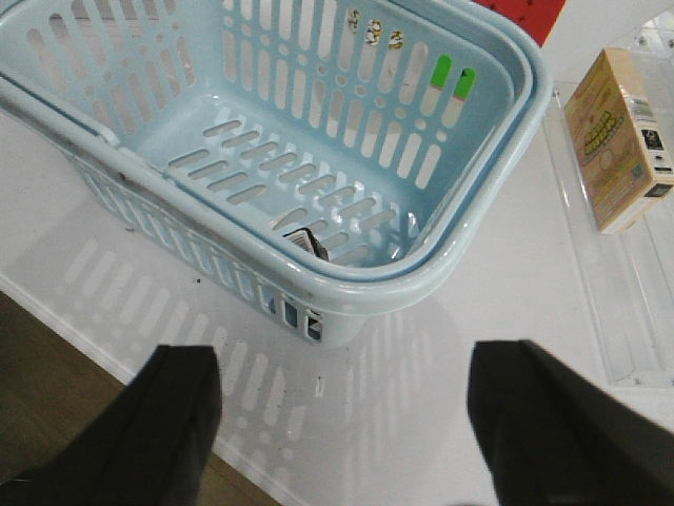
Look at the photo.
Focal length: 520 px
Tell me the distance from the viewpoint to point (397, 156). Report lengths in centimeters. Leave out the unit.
44.5
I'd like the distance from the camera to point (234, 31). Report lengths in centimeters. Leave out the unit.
45.3
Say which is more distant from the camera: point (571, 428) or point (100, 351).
point (100, 351)
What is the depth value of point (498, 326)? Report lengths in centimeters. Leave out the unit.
43.3
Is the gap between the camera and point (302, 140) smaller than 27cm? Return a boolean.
false
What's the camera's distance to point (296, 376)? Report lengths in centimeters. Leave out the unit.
39.5
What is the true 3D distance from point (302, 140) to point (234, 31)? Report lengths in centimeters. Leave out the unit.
11.2
